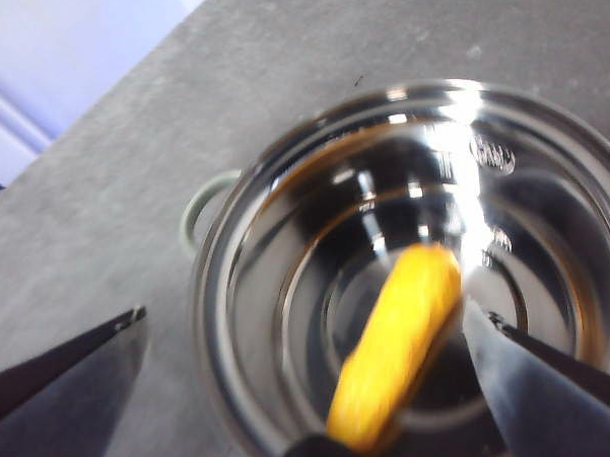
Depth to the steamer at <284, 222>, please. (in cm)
30.6
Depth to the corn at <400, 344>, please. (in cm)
26.0
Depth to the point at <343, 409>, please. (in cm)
25.2
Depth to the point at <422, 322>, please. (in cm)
26.4
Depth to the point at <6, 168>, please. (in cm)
125.6
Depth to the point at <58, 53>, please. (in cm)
118.4
